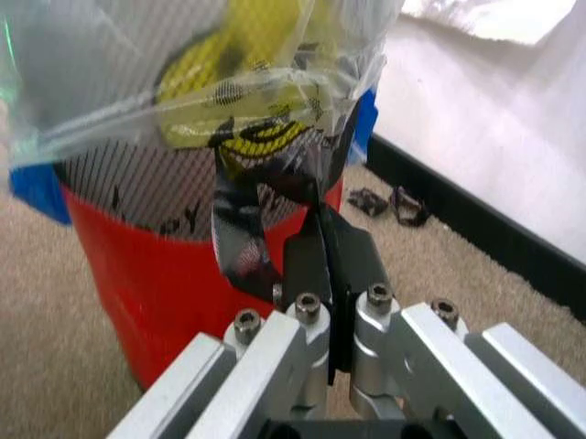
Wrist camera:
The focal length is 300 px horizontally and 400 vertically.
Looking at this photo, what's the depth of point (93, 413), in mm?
Its depth is about 259 millimeters.
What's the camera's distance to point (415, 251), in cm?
40.3 centimeters.
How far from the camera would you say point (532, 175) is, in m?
Its depth is about 0.349 meters.
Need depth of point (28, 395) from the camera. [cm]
Its depth is about 26.7 centimeters.
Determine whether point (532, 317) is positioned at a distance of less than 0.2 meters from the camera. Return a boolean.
False
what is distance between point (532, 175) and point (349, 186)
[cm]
Roughly 24.2 centimeters in a straight line.
